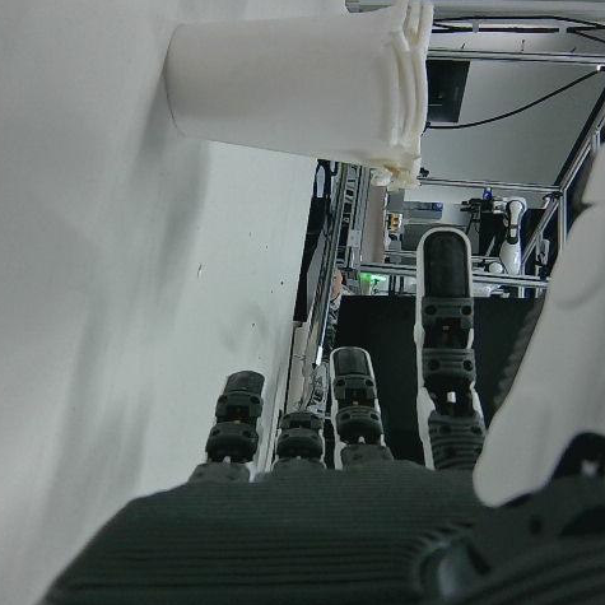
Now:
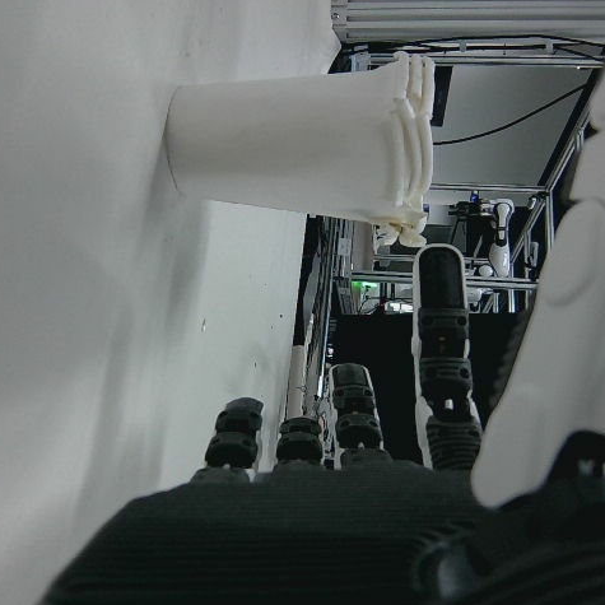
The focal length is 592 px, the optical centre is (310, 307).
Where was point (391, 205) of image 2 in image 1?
[386, 145]
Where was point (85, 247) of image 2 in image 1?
[79, 159]
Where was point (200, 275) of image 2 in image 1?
[198, 220]
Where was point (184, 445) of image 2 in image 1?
[175, 384]
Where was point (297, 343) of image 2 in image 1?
[298, 318]
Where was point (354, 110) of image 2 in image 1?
[351, 45]
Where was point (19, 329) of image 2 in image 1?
[9, 221]
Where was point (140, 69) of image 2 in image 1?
out of view
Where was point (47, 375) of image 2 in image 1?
[36, 274]
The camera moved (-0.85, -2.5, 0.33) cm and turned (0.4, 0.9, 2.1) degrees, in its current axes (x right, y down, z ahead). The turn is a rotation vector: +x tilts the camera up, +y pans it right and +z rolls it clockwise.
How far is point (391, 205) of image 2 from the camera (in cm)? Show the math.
Match in image 1: (386, 145)
Lens distortion: small
Corrected for the turn = (386, 145) rotated by (-0.4, -0.9, -2.1) degrees = (371, 147)
Parallax in y = 147 - 205 = -58 px
Pixels from centre = 147 - 307 = -160 px
Depth = (focal length · move down - pixels from centre · move ahead) / parallax = (592 · (-2.5) - (-160) · 0.33) / (-58) = (-1480 - (-52.8)) / (-58) = -1427.2 / (-58) = 24.6 cm
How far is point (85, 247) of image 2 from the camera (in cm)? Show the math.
Match in image 1: (79, 159)
Lens distortion: small
Corrected for the turn = (79, 159) rotated by (-0.4, -0.9, -2.1) degrees = (63, 171)
Parallax in y = 171 - 247 = -76 px
Pixels from centre = 171 - 307 = -136 px
Depth = (focal length · move down - pixels from centre · move ahead) / parallax = (592 · (-2.5) - (-136) · 0.33) / (-76) = (-1480 - (-44.88)) / (-76) = -1435.12 / (-76) = 18.9 cm
